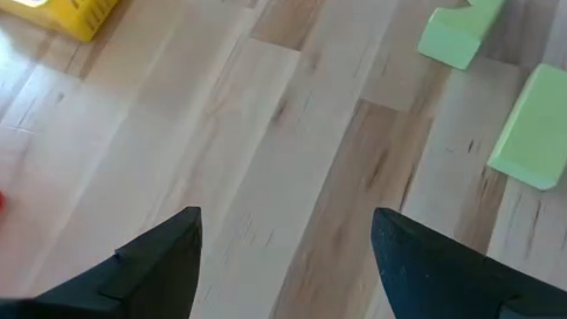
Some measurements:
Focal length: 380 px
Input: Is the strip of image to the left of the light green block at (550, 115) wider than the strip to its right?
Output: yes
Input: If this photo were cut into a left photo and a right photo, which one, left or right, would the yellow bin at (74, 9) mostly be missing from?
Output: right
